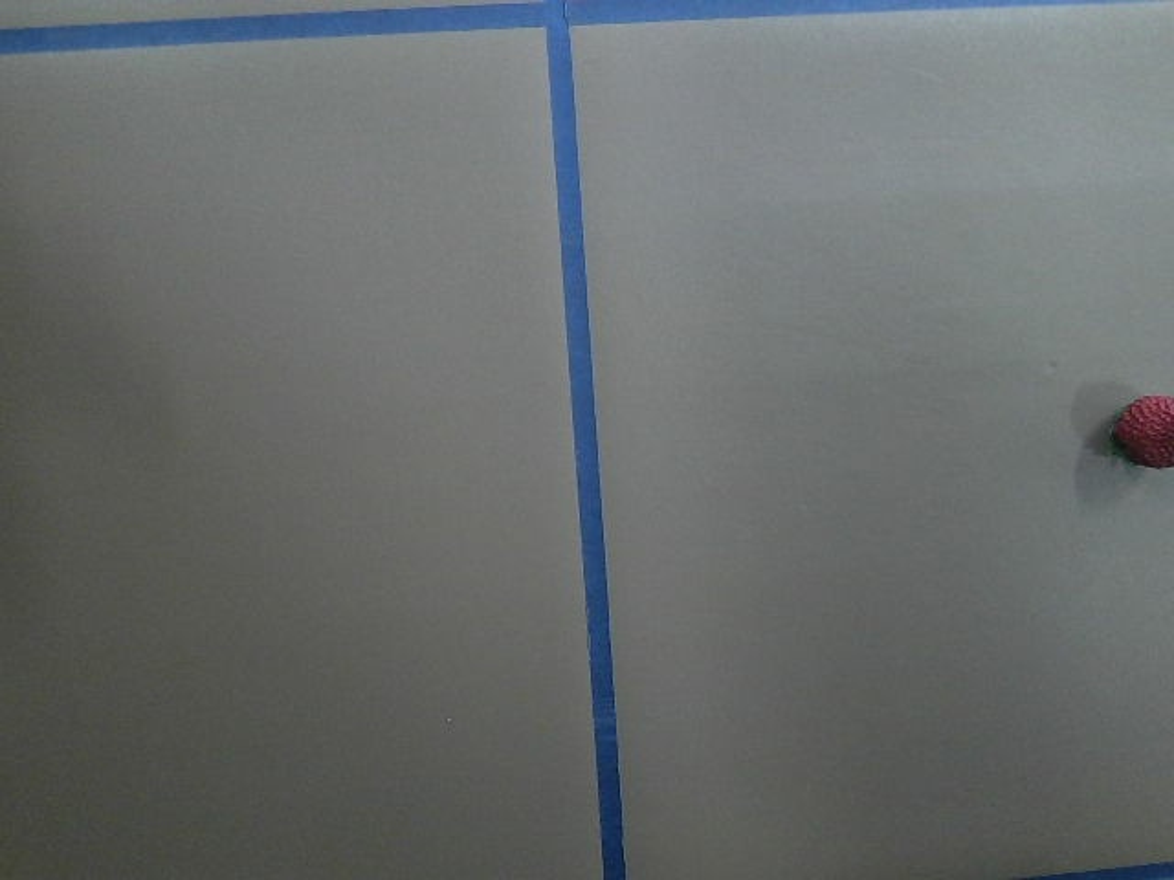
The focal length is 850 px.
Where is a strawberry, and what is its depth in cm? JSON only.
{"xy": [1143, 431], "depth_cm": 35.2}
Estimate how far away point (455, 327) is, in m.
0.352
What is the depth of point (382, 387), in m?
0.352
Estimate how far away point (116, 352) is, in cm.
34.4
